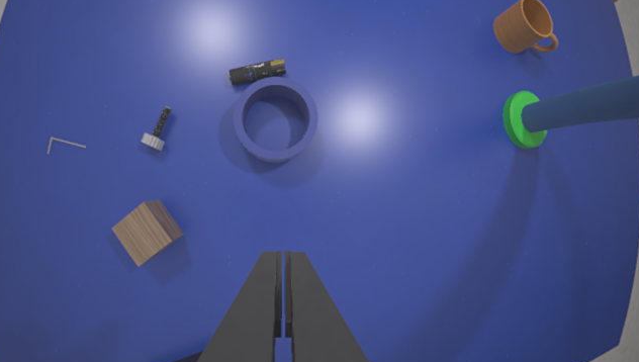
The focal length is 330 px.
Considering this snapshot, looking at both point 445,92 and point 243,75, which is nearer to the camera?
point 243,75

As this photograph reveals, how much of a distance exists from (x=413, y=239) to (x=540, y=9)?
1.387 ft

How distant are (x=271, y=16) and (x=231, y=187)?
23.7 centimetres

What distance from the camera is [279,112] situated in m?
0.405

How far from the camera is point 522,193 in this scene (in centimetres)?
46.1

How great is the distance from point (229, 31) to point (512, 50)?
17.73 inches

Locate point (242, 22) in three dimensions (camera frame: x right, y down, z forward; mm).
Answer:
(-102, -213, 399)

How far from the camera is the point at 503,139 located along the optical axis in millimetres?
455

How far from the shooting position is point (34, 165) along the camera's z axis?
0.351m

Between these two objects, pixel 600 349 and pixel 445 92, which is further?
pixel 600 349

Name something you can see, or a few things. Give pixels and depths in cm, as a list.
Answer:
- bolt [154,138]: 35.6 cm
- mug [520,30]: 40.5 cm
- block [147,231]: 32.8 cm
- hex key [64,142]: 35.7 cm
- battery [257,71]: 38.1 cm

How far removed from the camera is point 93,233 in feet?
1.202

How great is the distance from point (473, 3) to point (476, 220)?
0.352 meters

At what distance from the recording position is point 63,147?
35.9cm

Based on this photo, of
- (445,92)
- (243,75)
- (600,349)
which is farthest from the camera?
(600,349)

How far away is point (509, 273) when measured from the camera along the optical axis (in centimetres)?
45.6

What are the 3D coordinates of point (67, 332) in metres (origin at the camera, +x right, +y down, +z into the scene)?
(-0.370, 0.239, 0.355)

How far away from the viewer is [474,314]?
447mm
